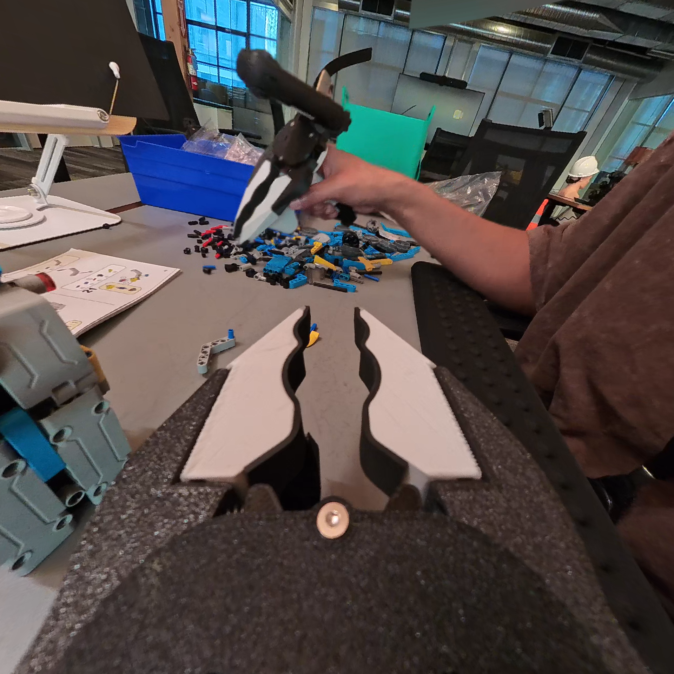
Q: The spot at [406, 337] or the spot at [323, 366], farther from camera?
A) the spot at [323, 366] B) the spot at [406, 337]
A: B) the spot at [406, 337]
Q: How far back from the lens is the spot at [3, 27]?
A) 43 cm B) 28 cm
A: B) 28 cm
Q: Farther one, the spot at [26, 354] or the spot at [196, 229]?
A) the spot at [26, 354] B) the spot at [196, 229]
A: B) the spot at [196, 229]
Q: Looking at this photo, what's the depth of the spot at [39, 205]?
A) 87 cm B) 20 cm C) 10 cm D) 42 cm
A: D) 42 cm
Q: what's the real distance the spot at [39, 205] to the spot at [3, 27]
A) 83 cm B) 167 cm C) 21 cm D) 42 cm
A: C) 21 cm
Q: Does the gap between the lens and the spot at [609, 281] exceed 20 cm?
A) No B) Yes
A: B) Yes
